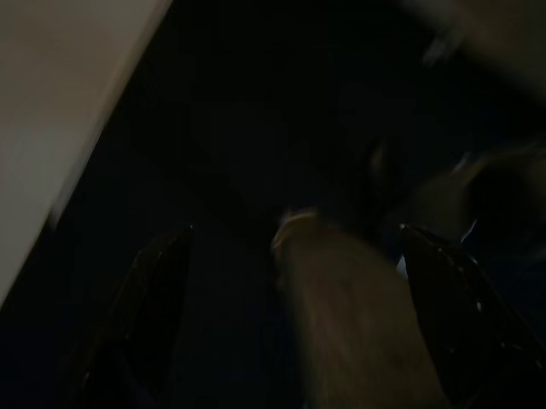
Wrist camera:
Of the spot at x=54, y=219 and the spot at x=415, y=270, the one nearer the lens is the spot at x=415, y=270.
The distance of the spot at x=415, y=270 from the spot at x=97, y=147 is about 54.5 cm.
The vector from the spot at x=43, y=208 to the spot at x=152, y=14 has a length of 34.1 cm.
